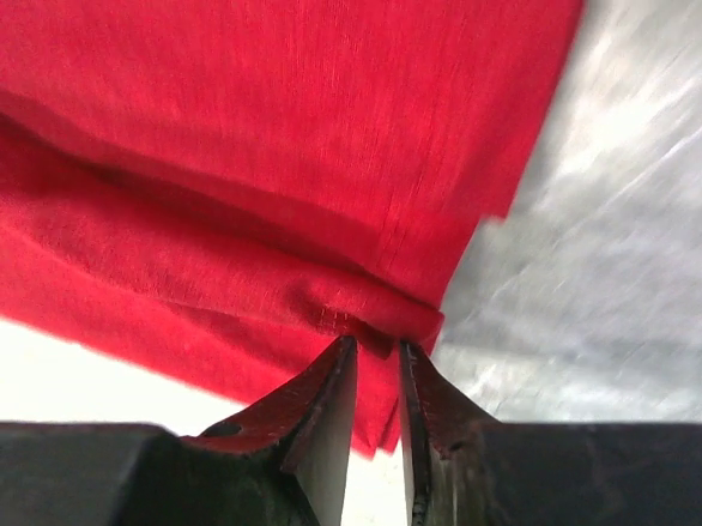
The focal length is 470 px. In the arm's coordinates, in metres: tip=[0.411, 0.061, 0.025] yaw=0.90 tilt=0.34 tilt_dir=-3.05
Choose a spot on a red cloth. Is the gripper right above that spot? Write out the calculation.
Red cloth: pixel (300, 120)
Going straight down, the gripper lands at: (380, 333)
Offset right in the image ≈ -0.021 m
Offset up in the image ≈ 0.066 m
Image right, in the arm's axes = (cos(yaw), sin(yaw)) = (cos(0.90), sin(0.90)) = (0.622, 0.783)
Image up, in the arm's axes = (-sin(yaw), cos(yaw)) = (-0.783, 0.622)
Move = offset right × image right + offset up × image up = -0.021 × (0.622, 0.783) + 0.066 × (-0.783, 0.622) = (-0.065, 0.025) m
Goal = tip + move = (0.411, 0.061) + (-0.065, 0.025) = (0.346, 0.086) m
Length of the move = √((-0.065)² + 0.025²) = 0.070 m
Lined up (within 0.02 m)? 0.070 ≥ 0.02, so no
